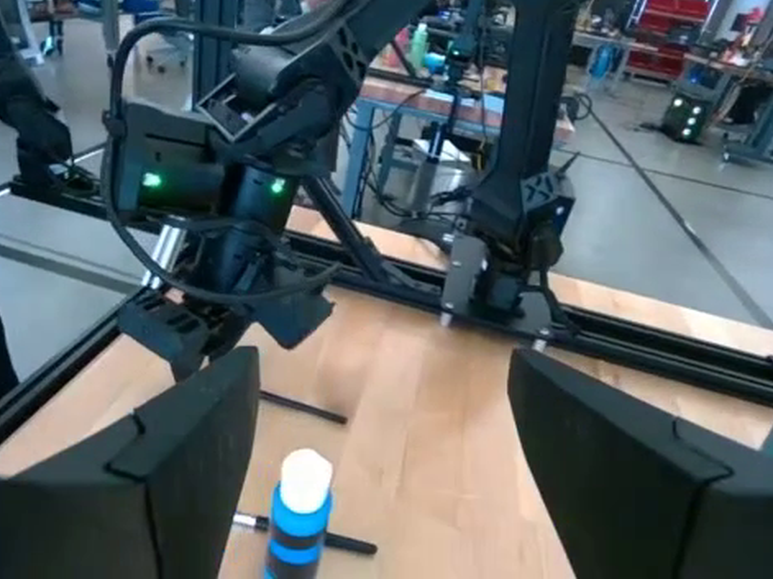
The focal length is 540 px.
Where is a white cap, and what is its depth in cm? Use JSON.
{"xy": [304, 466], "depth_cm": 28.6}
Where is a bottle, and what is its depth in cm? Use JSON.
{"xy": [301, 507], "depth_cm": 28.5}
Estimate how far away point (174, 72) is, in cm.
437.3
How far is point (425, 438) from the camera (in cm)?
45.4
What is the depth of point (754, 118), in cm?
532.9
